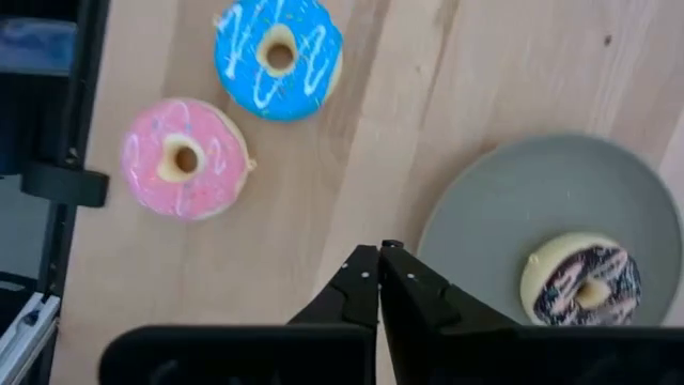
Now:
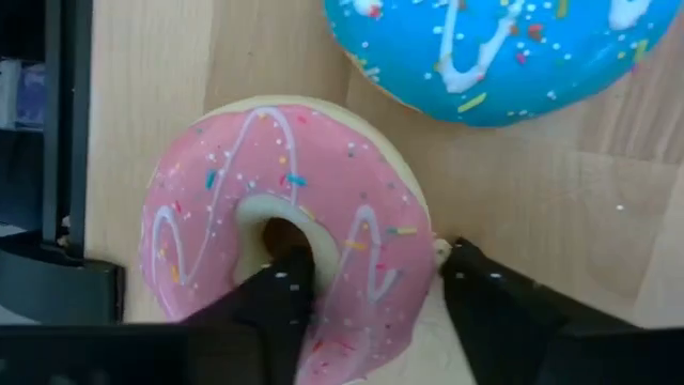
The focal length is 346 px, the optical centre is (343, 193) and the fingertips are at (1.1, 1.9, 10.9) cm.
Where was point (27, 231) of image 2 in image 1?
[47, 157]
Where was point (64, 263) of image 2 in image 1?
[74, 171]
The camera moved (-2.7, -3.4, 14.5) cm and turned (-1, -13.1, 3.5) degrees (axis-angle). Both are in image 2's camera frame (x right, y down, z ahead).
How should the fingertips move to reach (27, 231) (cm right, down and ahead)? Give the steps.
Same point in image 1: (47, 157)
Lens distortion: small
With the camera's turn undone = (47, 157) rotated by (1, 13.1, -3.5) degrees = (161, 170)
Parallax in x = 161 - 27 = 134 px
Pixels from centre = 161 - 343 = -182 px
Depth = (focal length * move right - pixels from centre * move ahead) / parallax = (346 * (-2.7) - (-182) * 14.5) / 134 = (-934.2 - (-2639)) / 134 = 1704.8 / 134 = 12.7 cm
Right of the camera = (x - centre x) * depth / focal length = (27 - 343) * 12.7 / 346 = -11.6 cm
Down from the camera = (y - centre y) * depth / focal length = (231 - 193) * 12.7 / 346 = 1.4 cm
From the fingertips = (right, down, depth) - fingertips = (-11.6, 1.4, 12.7) - (1.1, 1.9, 10.9) = (-12.7, -0.5, 1.8) cm
Is that point where the fingertips would close? no
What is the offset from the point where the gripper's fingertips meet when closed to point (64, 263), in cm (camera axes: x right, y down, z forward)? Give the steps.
Same point in image 1: (74, 171)
Lens distortion: small
With the camera's turn undone = (74, 171) rotated by (1, 13.1, -3.5) degrees = (182, 180)
Parallax in x = 182 - 64 = 118 px
Pixels from centre = 182 - 343 = -161 px
Depth = (focal length * move right - pixels from centre * move ahead) / parallax = (346 * (-2.7) - (-161) * 14.5) / 118 = (-934.2 - (-2334.5)) / 118 = 1400.3 / 118 = 11.9 cm
Right of the camera = (x - centre x) * depth / focal length = (64 - 343) * 11.9 / 346 = -9.6 cm
Down from the camera = (y - centre y) * depth / focal length = (263 - 193) * 11.9 / 346 = 2.4 cm
From the fingertips = (right, down, depth) - fingertips = (-9.6, 2.4, 11.9) - (1.1, 1.9, 10.9) = (-10.7, 0.5, 1.0) cm
Is that point where the fingertips would close? no
